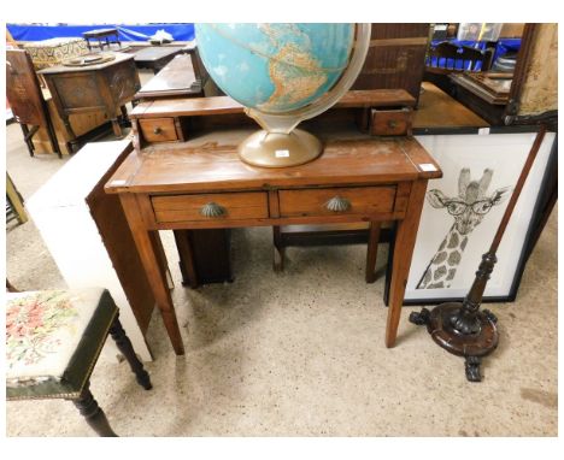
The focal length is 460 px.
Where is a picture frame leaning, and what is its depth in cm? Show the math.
Location: (475, 216)
Edges: (432, 304), (513, 133)
Apparent size = √((513 - 432)² + (304 - 133)²) = 189 px
Physical size ≈ 68.7 cm
Distance from the camera = focal length · physical size / apparent size = 460 · 68.7 / 189 = 167.2 cm
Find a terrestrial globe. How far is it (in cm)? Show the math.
Location: (282, 80)
Edges: (225, 93), (365, 55)
Apparent size = √((365 - 225)² + (93 - 55)²) = 145 px
Physical size ≈ 35.7 cm
Distance from the camera = focal length · physical size / apparent size = 460 · 35.7 / 145 = 113.3 cm
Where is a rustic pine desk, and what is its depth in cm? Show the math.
Location: (264, 192)
Edges: (105, 187), (423, 196)
Apparent size = √((423 - 105)² + (196 - 187)²) = 318 px
Physical size ≈ 90.2 cm
Distance from the camera = focal length · physical size / apparent size = 460 · 90.2 / 318 = 130.5 cm
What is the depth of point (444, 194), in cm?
163.4
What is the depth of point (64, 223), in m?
1.40
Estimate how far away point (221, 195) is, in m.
1.29
